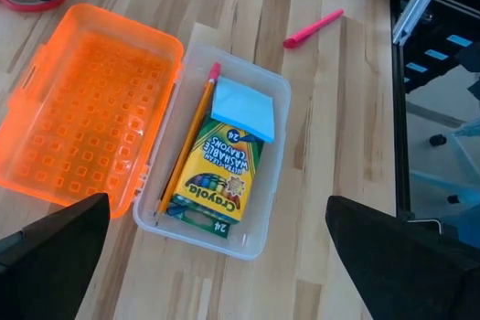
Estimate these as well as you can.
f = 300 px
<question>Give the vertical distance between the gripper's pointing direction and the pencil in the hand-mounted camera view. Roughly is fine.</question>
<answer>up 4 centimeters</answer>
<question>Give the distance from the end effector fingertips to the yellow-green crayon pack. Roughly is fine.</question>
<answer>~19 centimeters</answer>
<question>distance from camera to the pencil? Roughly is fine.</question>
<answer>~36 centimeters</answer>
